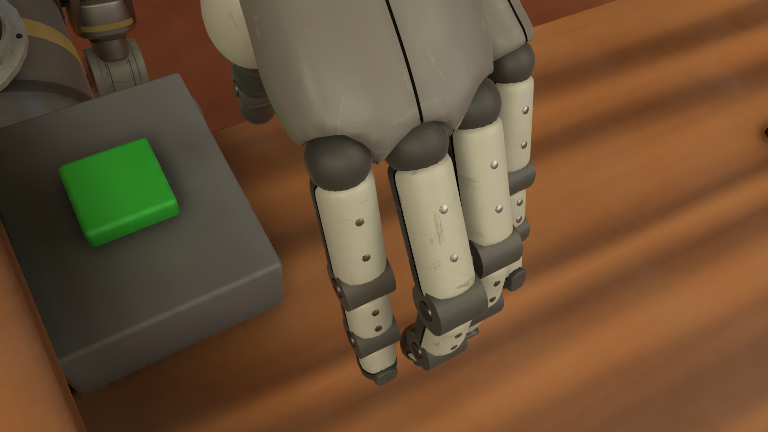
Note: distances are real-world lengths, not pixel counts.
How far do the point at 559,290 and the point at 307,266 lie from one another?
0.107 metres

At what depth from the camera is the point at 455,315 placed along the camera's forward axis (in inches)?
6.10

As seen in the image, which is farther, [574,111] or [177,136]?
[574,111]

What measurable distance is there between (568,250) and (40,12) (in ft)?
2.513

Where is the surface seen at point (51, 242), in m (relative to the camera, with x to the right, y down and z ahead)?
(-0.115, 0.009, 0.227)

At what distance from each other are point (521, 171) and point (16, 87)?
69.2 cm

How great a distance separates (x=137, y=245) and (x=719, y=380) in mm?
232

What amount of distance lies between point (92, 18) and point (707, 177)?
2.829 feet

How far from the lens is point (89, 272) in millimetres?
223

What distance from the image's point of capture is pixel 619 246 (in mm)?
294

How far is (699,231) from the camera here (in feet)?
0.995

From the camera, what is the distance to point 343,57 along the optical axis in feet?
0.424

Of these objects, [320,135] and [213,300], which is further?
[213,300]

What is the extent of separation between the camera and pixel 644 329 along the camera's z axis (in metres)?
0.275

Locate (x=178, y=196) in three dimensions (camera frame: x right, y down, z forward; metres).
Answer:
(-0.075, -0.007, 0.242)

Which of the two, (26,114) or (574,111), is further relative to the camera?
(26,114)

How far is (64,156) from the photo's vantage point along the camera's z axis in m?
0.245

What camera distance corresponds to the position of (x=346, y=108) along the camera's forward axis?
13.1 cm

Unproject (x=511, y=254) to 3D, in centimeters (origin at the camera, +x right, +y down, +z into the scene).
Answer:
(3.2, 1.0, 16.4)

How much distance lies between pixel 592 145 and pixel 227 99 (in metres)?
1.229

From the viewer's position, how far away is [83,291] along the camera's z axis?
22.0 centimetres

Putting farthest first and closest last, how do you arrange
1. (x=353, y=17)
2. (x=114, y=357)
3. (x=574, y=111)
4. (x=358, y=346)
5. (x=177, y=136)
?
(x=574, y=111) → (x=177, y=136) → (x=114, y=357) → (x=358, y=346) → (x=353, y=17)

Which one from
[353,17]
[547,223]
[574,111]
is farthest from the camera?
[574,111]
